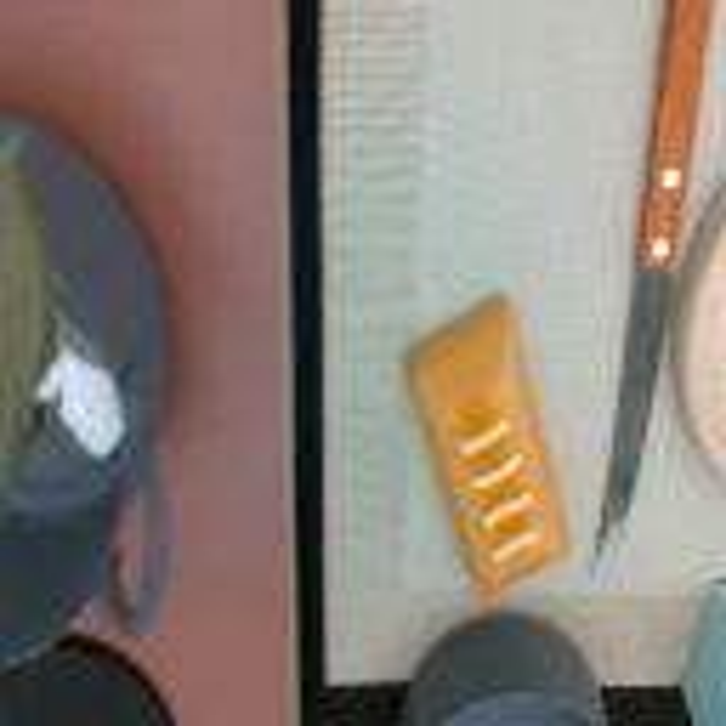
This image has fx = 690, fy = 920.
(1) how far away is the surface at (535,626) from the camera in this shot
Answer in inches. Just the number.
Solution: 13.8
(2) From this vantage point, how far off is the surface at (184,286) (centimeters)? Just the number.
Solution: 28.6
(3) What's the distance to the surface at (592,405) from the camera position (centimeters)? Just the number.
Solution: 32.3
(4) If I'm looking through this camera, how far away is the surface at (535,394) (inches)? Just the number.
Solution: 12.7
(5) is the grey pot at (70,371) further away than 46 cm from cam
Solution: No
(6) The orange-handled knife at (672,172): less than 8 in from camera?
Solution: No
